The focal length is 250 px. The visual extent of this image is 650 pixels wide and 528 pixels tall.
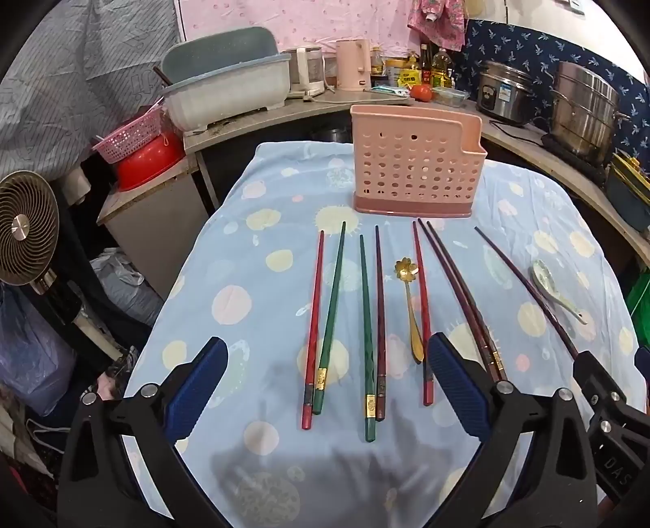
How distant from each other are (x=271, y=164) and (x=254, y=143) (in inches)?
10.65

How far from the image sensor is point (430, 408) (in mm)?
171

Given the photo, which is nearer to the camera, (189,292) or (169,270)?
(189,292)

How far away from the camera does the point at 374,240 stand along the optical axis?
314mm

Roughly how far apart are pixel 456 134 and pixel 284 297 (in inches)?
11.12

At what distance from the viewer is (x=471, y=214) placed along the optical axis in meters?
0.337

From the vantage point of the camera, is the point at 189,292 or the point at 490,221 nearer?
the point at 189,292

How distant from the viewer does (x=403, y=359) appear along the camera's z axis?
0.678 feet

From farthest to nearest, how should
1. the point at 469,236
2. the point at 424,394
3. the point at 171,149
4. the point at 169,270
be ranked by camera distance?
1. the point at 169,270
2. the point at 171,149
3. the point at 469,236
4. the point at 424,394

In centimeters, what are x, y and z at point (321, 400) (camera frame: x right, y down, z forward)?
(-0.3, 11.3, 18.4)

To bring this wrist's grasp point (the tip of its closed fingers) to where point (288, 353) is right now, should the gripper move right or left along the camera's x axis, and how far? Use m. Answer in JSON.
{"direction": "left", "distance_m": 0.034}

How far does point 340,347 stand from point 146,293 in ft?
2.764

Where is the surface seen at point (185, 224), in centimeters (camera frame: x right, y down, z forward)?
(-44.3, -12.3, 69.4)

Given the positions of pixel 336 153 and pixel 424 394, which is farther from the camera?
pixel 336 153

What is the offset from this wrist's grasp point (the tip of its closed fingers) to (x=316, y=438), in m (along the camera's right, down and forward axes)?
(-0.007, 0.103, 0.032)

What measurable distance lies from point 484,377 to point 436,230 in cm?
28.2

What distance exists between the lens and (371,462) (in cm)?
14.5

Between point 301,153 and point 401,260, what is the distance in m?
0.329

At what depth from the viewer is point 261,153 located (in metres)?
0.508

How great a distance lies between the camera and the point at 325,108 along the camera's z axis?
0.644 m

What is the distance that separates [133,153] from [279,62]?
53.7cm

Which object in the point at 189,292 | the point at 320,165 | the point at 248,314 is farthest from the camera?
the point at 320,165

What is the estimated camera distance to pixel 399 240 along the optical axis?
31.0 centimetres

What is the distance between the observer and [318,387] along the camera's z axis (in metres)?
0.191

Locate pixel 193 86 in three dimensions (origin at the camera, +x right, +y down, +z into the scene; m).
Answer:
(-0.360, -0.484, 0.483)

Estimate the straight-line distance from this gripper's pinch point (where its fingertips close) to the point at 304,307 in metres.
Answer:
0.125

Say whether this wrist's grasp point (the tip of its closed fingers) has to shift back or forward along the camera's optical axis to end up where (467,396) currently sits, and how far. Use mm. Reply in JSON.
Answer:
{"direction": "back", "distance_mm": 63}
